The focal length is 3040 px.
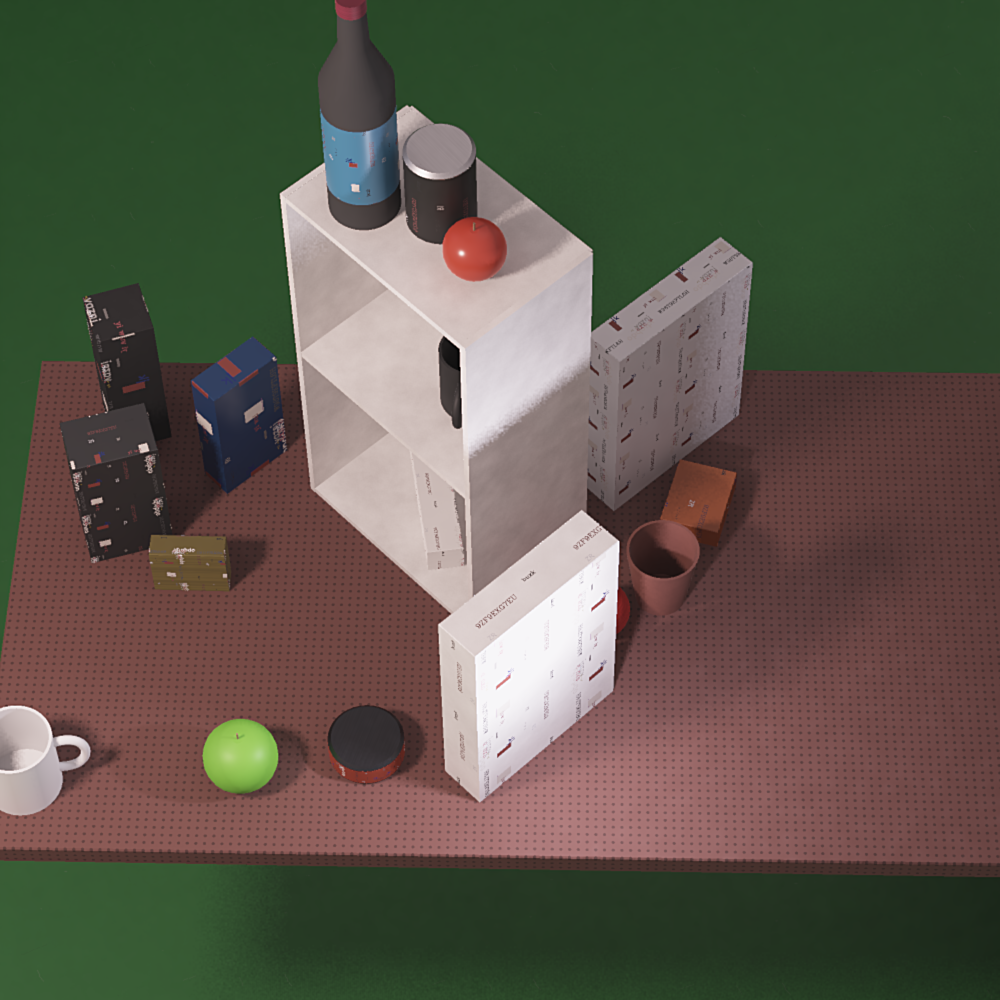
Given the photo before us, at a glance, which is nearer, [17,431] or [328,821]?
[328,821]

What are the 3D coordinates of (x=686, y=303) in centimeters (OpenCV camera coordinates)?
(20.8, -21.9, 338.2)

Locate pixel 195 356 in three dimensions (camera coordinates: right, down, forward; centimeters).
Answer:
(-46.9, -22.1, 467.5)

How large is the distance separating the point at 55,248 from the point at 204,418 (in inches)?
54.63

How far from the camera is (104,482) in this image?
3.42m

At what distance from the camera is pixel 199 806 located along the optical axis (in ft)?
10.99

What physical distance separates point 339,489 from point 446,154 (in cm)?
64.9

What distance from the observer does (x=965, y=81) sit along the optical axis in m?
4.99

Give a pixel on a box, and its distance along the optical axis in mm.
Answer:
(127, 354), 3489 mm

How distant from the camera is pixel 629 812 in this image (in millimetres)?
3339

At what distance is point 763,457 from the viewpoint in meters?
3.61

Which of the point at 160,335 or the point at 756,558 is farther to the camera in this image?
the point at 160,335

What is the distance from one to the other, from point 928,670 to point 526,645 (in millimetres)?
530

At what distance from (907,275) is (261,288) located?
3.316 ft

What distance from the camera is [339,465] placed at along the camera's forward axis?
11.789ft

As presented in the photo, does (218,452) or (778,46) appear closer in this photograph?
(218,452)

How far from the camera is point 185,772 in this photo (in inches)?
132.82

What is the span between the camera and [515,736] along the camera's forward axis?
330.6 centimetres
